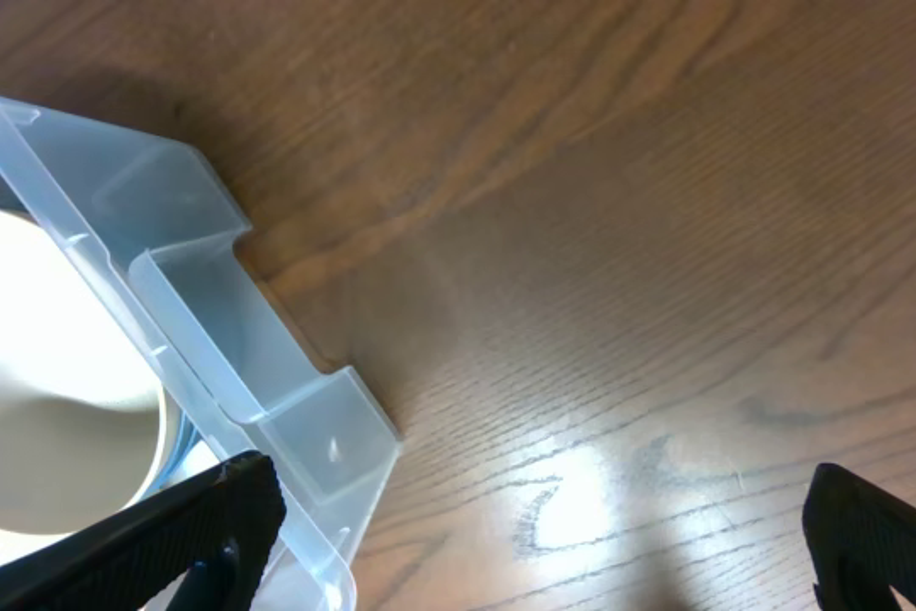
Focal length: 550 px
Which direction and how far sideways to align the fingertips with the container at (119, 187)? 20.1 centimetres left
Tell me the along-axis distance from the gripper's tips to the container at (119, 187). 18.8 centimetres
